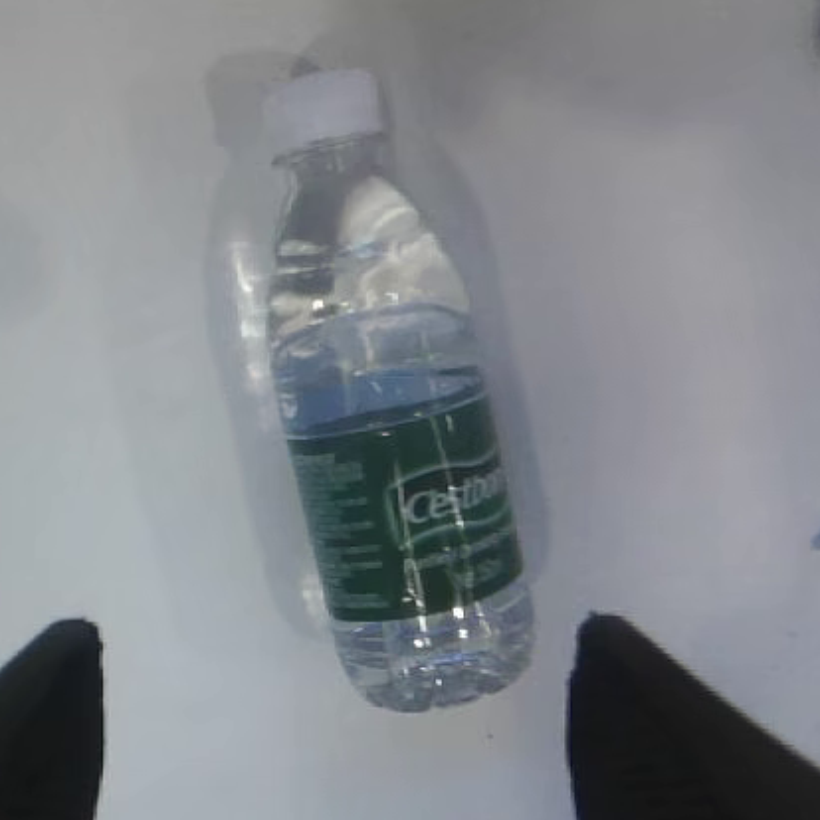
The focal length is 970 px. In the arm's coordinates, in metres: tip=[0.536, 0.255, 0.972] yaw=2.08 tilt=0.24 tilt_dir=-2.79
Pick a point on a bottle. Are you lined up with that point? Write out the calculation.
Bottle: at (387, 418)
Going straight down, the gripper lands at: (310, 478)
Error right in the image ~ 0.020 m
Error up in the image ~ 0.017 m
Image right, in the arm's axes = (cos(yaw), sin(yaw)) = (cos(2.08), sin(2.08)) = (-0.487, 0.873)
Image up, in the arm's axes = (-sin(yaw), cos(yaw)) = (-0.873, -0.487)
Move = error right * image right + error up * image up = 0.020 * (-0.487, 0.873) + 0.017 * (-0.873, -0.487) = (-0.025, 0.009) m
New position = tip + move = (0.536, 0.255) + (-0.025, 0.009) = (0.511, 0.264) m
Length of the move = sqrt((-0.025)**2 + 0.009**2) = 0.027 m
Lined up (within 0.02 m)? 0.027 >= 0.02, so no
